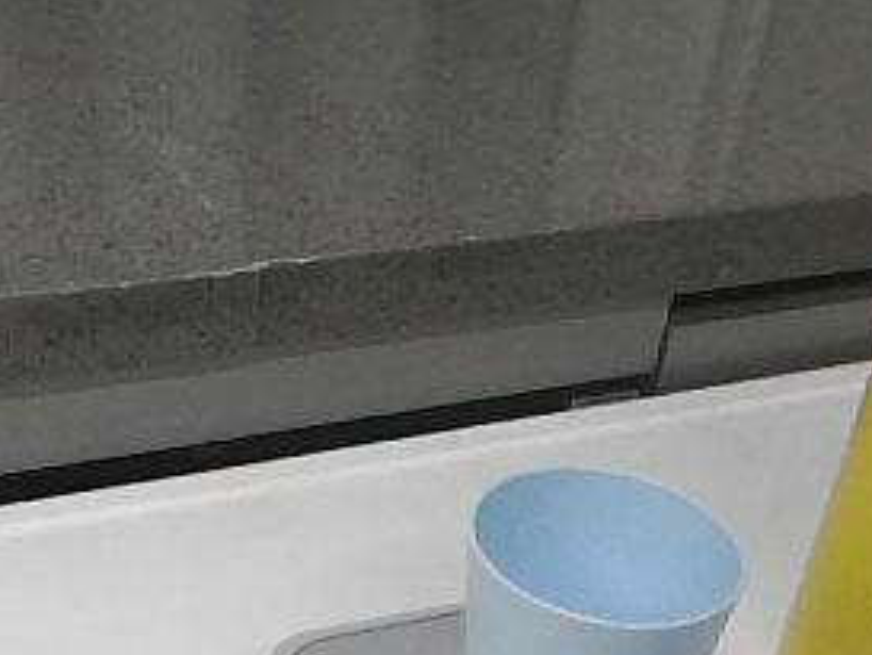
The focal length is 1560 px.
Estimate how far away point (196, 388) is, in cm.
65.0
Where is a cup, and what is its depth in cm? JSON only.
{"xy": [605, 579], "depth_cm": 46.0}
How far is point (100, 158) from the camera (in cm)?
68.7
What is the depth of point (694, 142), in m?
0.75
